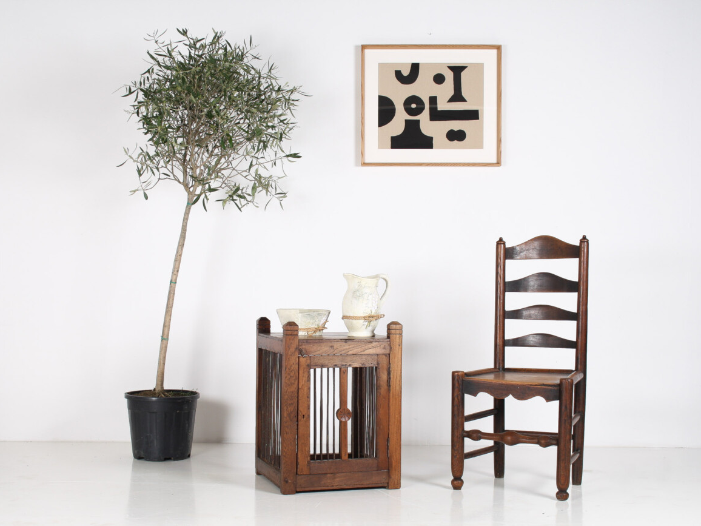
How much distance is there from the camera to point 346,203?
11.2ft

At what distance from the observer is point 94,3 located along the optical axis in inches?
135

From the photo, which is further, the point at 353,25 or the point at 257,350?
the point at 353,25

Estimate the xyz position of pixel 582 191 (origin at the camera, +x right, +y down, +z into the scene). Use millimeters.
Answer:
(1251, -386, 3410)

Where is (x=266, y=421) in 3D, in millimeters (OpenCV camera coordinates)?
(-357, 676, 2684)

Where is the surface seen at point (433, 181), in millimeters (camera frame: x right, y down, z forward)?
(452, -440, 3422)

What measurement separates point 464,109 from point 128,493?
2456 mm

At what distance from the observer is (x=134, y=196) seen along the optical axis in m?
3.41

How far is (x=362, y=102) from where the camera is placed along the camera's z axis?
134 inches

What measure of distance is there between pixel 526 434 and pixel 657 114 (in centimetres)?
201

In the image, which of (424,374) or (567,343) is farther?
(424,374)

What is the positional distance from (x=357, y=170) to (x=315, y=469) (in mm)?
1650

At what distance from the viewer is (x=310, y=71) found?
3.43 metres

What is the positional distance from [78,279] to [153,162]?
2.70ft

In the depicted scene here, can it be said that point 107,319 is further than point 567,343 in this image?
Yes

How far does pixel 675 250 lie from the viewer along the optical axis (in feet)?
11.1

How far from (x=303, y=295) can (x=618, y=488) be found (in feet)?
5.74

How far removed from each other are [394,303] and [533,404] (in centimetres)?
92

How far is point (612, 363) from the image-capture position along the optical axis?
3.36 meters

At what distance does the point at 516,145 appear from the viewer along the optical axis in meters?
3.42

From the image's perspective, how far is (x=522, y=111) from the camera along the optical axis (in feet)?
11.2
